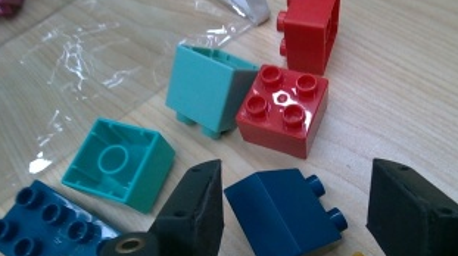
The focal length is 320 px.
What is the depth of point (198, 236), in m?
0.07
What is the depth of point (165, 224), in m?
0.07
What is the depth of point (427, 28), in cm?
16.5
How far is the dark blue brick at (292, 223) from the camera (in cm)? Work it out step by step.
Physical size ≈ 3.1 cm
Edge pixels: (266, 170), (307, 253)
Apparent size = sqrt((307 - 266)^2 + (253 - 170)^2) = 93 px
Distance = focal length * physical size / apparent size = 320 * 3.1 / 93 = 10.7 cm
